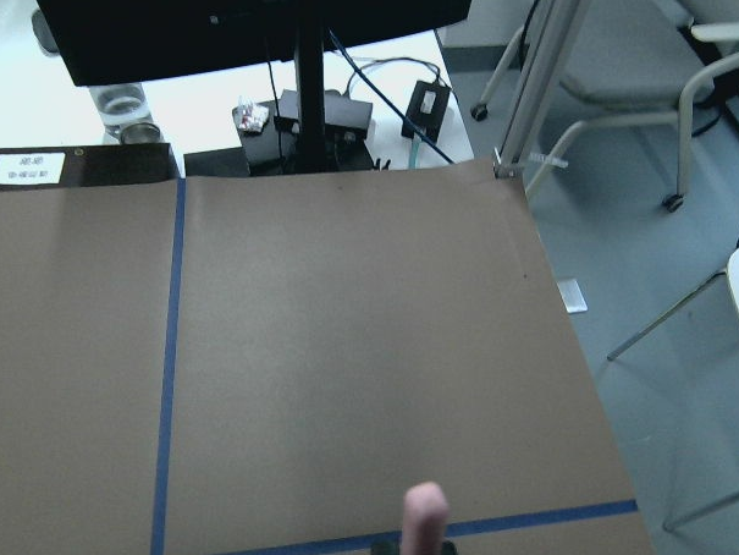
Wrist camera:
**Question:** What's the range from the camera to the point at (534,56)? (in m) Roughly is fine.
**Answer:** 0.59 metres.

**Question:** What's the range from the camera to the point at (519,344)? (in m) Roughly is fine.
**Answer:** 0.56 metres.

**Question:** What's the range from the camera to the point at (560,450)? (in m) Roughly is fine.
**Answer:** 0.51 metres.

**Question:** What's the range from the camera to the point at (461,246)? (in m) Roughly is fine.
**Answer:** 0.62 metres.

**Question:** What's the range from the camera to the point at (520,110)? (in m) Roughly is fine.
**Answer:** 0.63 metres.

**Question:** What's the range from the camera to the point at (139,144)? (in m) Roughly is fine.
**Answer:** 0.72 metres.

